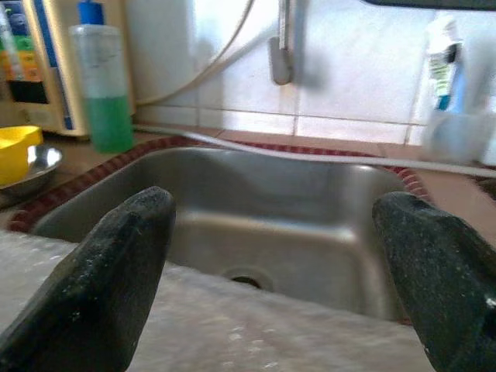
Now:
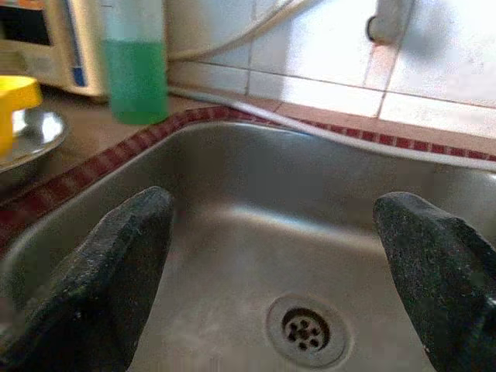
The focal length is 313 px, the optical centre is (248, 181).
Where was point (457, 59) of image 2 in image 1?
[338, 89]
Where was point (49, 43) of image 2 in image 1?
[46, 102]
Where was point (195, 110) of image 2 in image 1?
[155, 140]
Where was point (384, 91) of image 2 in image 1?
[295, 115]
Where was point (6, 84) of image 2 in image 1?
[22, 130]
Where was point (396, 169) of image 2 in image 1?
[302, 169]
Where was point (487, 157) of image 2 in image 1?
[363, 155]
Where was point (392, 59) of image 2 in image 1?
[296, 93]
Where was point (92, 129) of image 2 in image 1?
[79, 158]
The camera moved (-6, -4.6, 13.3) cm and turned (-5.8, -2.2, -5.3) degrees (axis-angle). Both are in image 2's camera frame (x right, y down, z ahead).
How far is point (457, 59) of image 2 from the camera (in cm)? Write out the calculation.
Same point in image 1: (338, 89)
Lens distortion: small
With the camera's turn undone = (338, 89) rotated by (5.8, 2.2, 5.3) degrees = (365, 62)
Shift in x = 365 - 457 = -92 px
Pixels from centre = 365 - 248 = 117 px
Depth = (focal length * move right - pixels from centre * move ahead) / shift = (313 * (-6) - 117 * 13.3) / (-92) = (-1878 - 1556.1) / (-92) = -3434.1 / (-92) = 37.3 cm
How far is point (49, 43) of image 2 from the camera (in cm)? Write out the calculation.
Same point in image 1: (46, 102)
Lens distortion: small
With the camera's turn undone = (46, 102) rotated by (5.8, 2.2, 5.3) degrees = (66, 51)
Shift in x = 66 - 49 = 17 px
Pixels from centre = 66 - 248 = -182 px
Depth = (focal length * move right - pixels from centre * move ahead) / shift = (313 * (-6) - (-182) * 13.3) / 17 = (-1878 - (-2420.6)) / 17 = 542.6 / 17 = 31.9 cm
